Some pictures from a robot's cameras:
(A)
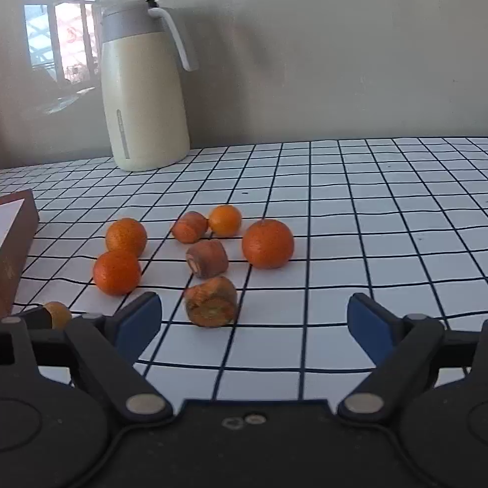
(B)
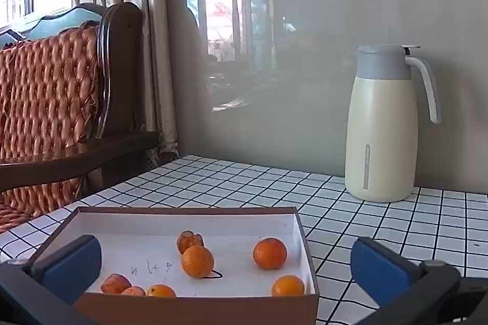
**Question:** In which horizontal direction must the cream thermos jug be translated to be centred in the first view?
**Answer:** right

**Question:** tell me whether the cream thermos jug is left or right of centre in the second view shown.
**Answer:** right

